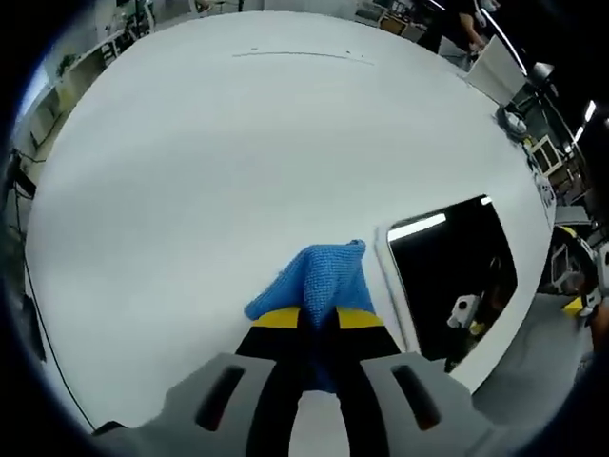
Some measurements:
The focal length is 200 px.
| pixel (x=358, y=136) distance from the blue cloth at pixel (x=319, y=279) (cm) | 16.7 |
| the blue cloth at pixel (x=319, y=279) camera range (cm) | 11.5 |
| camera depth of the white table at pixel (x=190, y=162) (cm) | 16.1 |
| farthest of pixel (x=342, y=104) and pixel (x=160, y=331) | pixel (x=342, y=104) |
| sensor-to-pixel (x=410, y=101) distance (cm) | 28.2 |
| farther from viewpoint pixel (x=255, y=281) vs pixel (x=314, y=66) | pixel (x=314, y=66) |
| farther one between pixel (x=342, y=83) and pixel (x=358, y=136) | pixel (x=342, y=83) |
